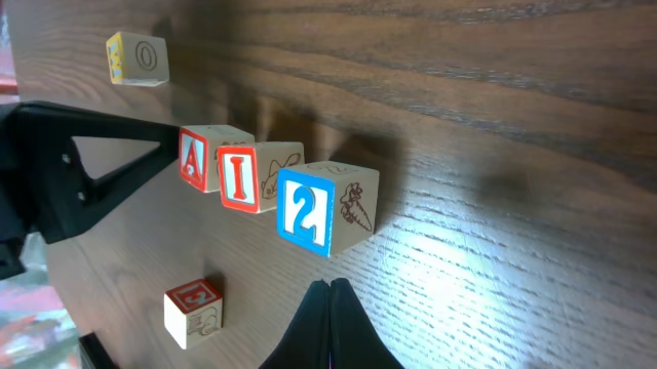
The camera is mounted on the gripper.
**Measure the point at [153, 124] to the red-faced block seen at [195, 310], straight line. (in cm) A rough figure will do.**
12 cm.

